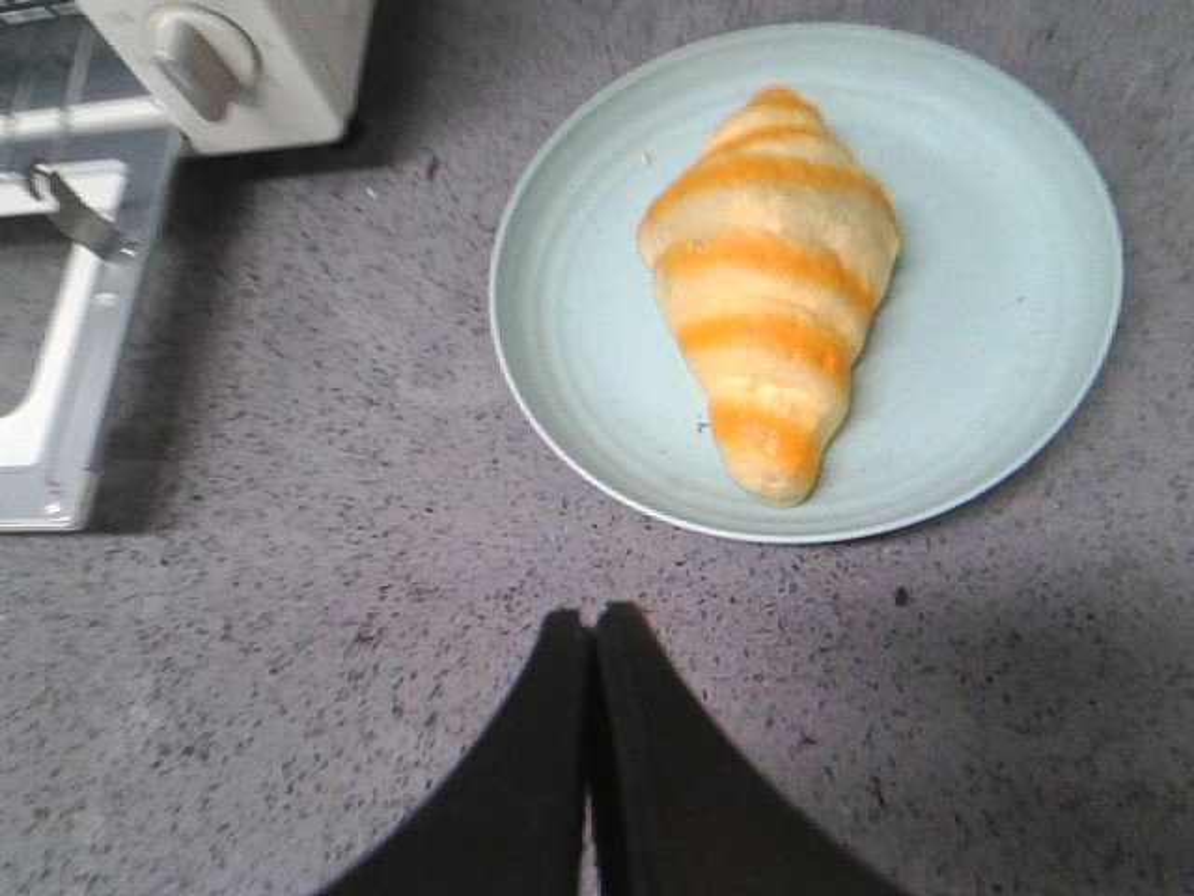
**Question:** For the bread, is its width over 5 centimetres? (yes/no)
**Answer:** yes

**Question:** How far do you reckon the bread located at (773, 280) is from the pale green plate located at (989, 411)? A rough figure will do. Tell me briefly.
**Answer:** About 8 centimetres apart.

